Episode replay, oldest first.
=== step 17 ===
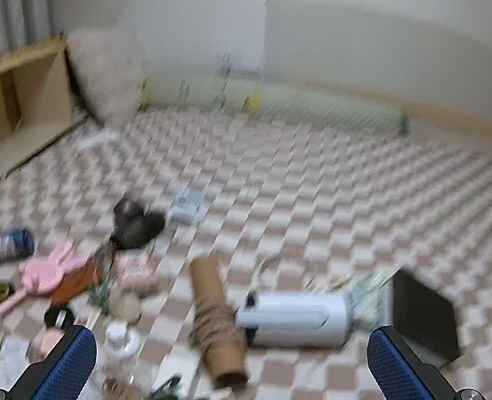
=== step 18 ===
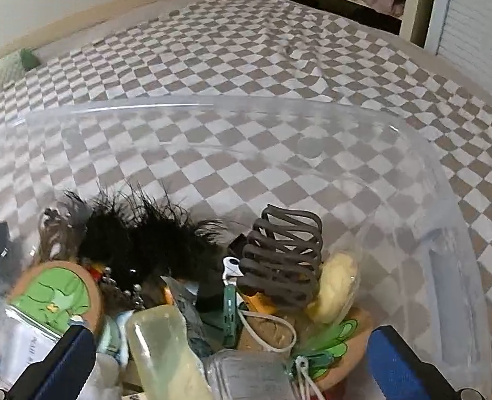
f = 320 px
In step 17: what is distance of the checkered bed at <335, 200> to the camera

In camera coordinates, the checkered bed at <335, 200> has a depth of 642 mm.

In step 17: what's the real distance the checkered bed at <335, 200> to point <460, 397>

Measured in 3D, the distance from the checkered bed at <335, 200> to point <460, 397> is 594 mm.

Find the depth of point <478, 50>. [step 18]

Point <478, 50> sits 600 mm from the camera.

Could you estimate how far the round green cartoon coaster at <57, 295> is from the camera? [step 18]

The round green cartoon coaster at <57, 295> has a depth from the camera of 227 mm.

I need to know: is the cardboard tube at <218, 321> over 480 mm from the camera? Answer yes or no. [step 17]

No

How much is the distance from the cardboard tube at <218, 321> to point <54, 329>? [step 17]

As the crow flies, the cardboard tube at <218, 321> to point <54, 329> is 229 mm.

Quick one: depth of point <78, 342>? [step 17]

The depth of point <78, 342> is 92 mm.

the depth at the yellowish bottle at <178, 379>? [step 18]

The yellowish bottle at <178, 379> lies at roughly 192 mm from the camera.

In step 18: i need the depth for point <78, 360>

The distance between the camera and point <78, 360> comes out to 83 mm.

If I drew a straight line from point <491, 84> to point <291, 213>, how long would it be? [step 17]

The distance from point <491, 84> to point <291, 213> is 998 mm.

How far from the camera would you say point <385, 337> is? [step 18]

Looking through the camera, point <385, 337> is about 92 mm away.

